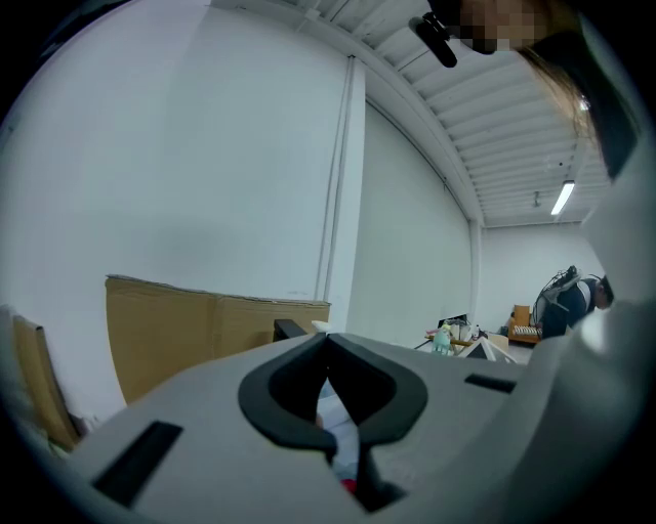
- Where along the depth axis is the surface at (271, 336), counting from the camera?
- 36.6 centimetres
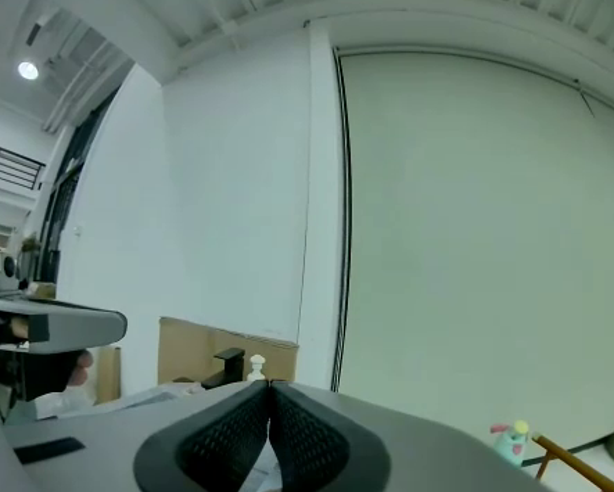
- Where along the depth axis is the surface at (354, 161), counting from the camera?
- 91.4 centimetres
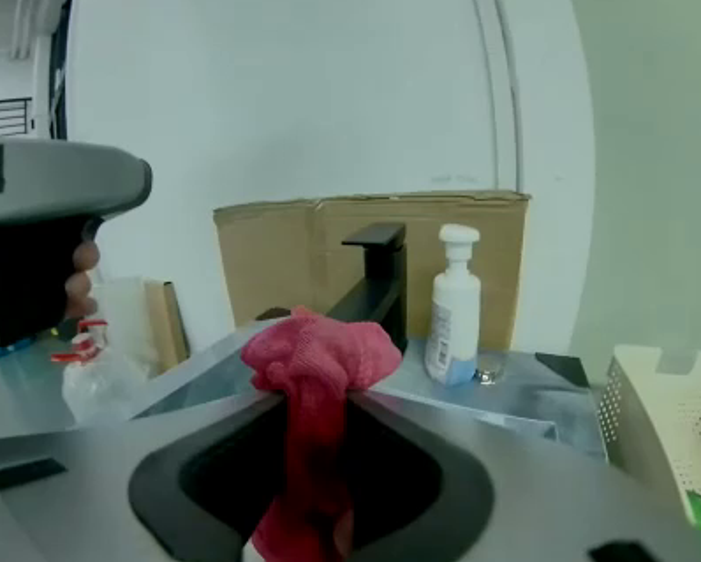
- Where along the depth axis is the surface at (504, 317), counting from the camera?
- 34.3 centimetres
